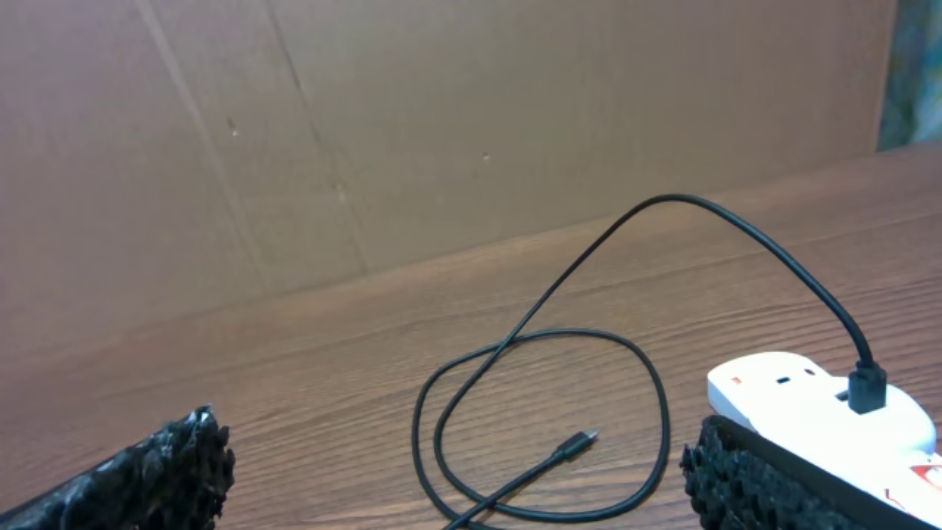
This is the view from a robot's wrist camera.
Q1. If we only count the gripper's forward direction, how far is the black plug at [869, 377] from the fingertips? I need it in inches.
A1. 3.8

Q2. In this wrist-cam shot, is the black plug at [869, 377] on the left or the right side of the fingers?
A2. right

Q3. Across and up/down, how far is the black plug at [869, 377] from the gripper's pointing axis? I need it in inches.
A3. right: 6.9 and down: 2.4

